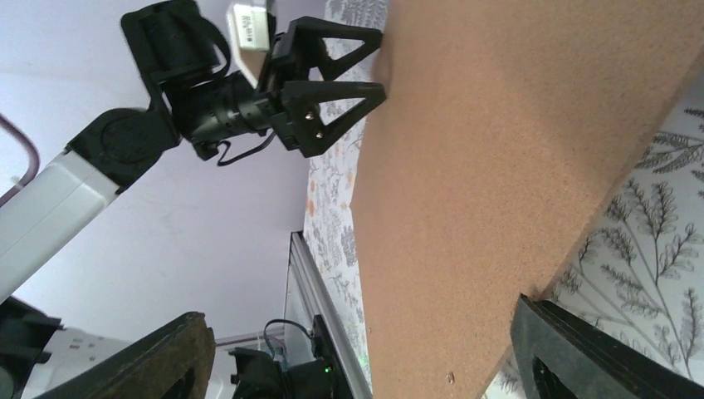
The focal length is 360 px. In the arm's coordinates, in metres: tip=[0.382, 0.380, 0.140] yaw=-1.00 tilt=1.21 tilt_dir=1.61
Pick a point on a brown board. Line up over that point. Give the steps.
Brown board: pixel (536, 85)
Where the gripper would land: (648, 290)
Offset right in the picture ≈ 0.001 m
Offset up in the picture ≈ 0.075 m
Picture right, in the arm's axes = (cos(yaw), sin(yaw)) = (cos(-1.00), sin(-1.00)) = (0.540, -0.841)
Picture up, in the arm's axes = (-sin(yaw), cos(yaw)) = (0.841, 0.540)
Move = offset right × picture right + offset up × picture up = 0.001 × (0.540, -0.841) + 0.075 × (0.841, 0.540) = (0.064, 0.040) m
New position = tip + move = (0.382, 0.380) + (0.064, 0.040) = (0.446, 0.420) m
Length of the move = √(0.064² + 0.040²) = 0.075 m
Already lined up (within 0.02 m)? 0.075 ≥ 0.02, so no
